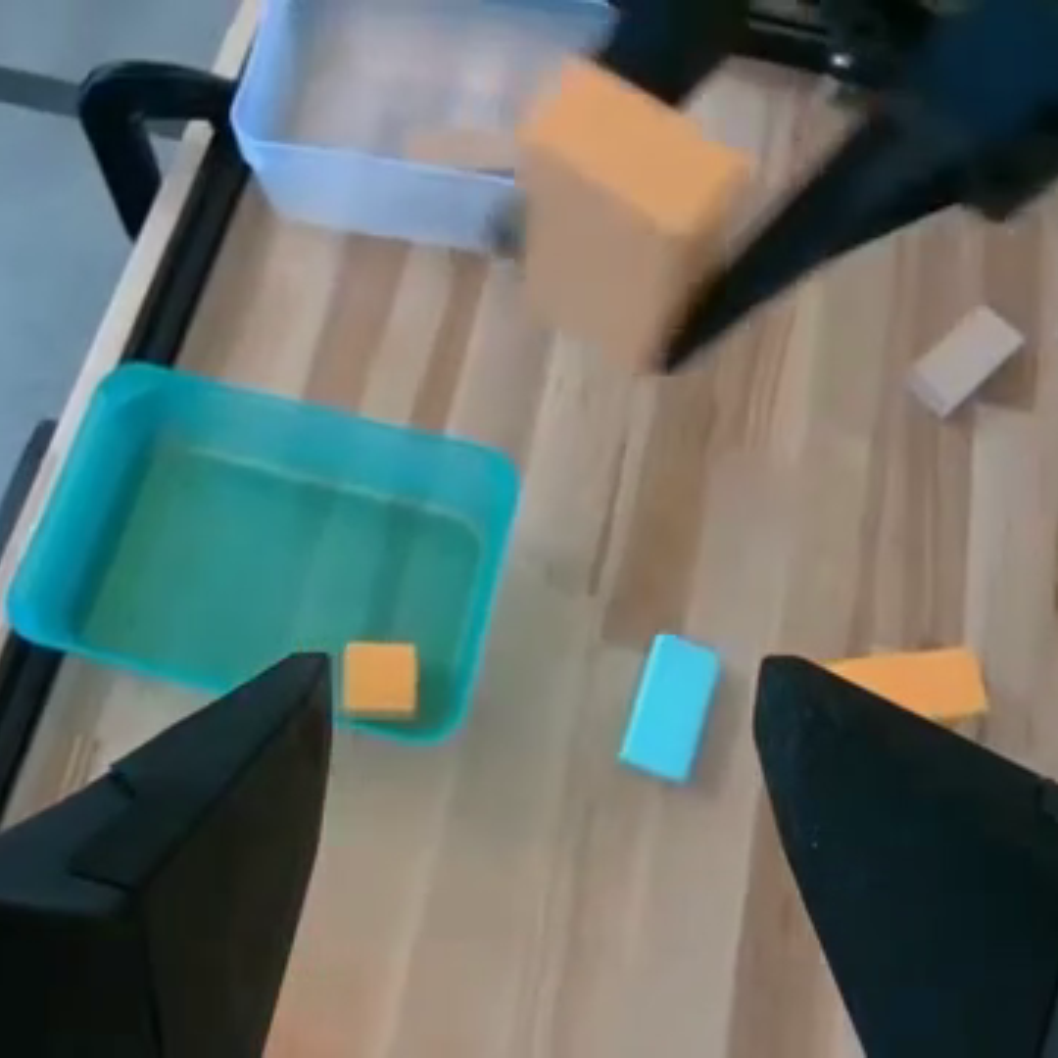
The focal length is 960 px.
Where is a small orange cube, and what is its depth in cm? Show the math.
Location: (380, 662)
Edge pixels: (379, 645), (379, 718)
Apparent span = 718 - 645 = 73 px
True span: about 3.1 cm
Distance = focal length * true span / apparent span = 960 * 3.1 / 73 = 40.8 cm
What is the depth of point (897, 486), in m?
0.479
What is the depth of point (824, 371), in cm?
49.9
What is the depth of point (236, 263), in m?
0.502
